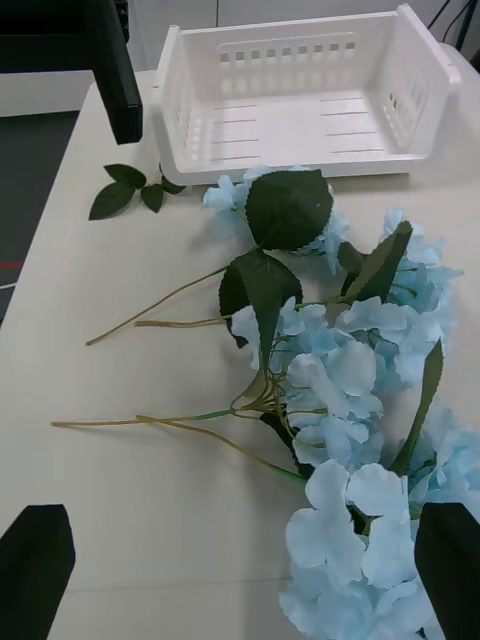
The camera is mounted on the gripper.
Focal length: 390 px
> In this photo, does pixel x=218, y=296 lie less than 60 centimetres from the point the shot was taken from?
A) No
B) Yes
B) Yes
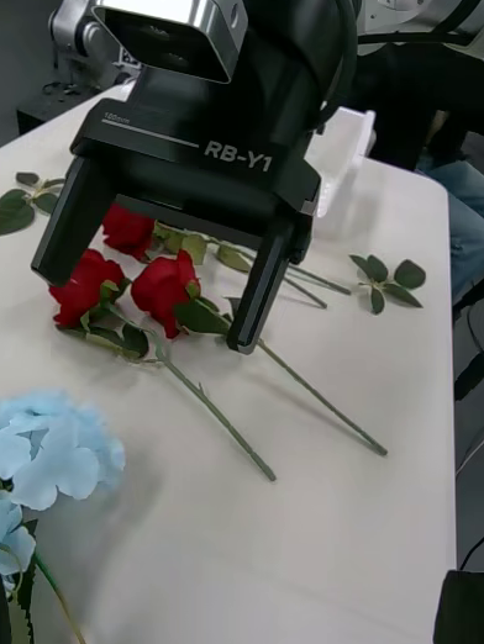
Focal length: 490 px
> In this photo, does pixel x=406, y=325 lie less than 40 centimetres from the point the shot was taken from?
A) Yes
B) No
B) No
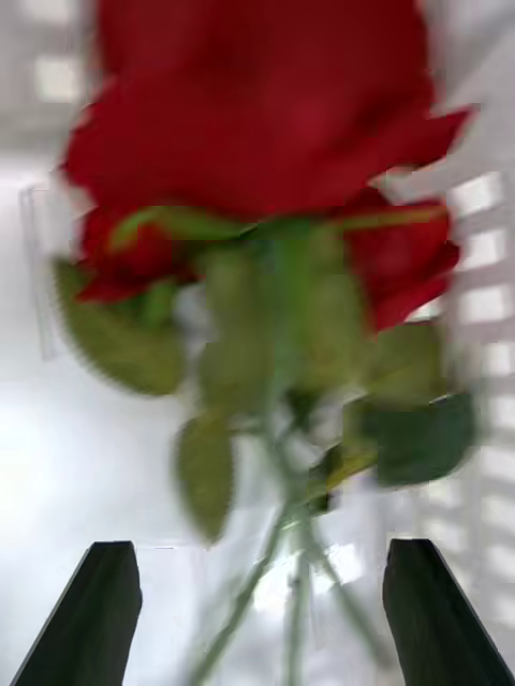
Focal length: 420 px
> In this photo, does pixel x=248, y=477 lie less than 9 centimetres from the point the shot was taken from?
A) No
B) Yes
A) No
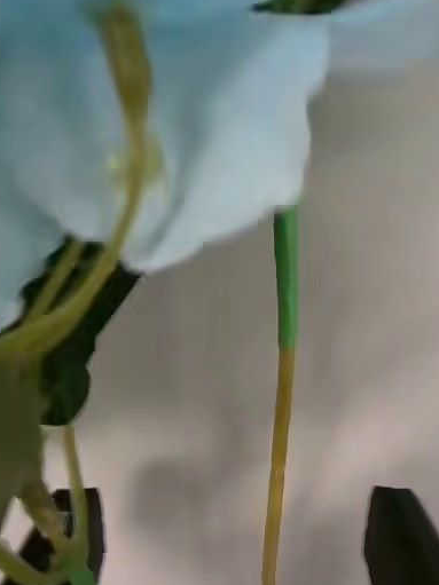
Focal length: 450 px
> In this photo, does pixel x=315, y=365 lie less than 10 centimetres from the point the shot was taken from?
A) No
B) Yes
A) No
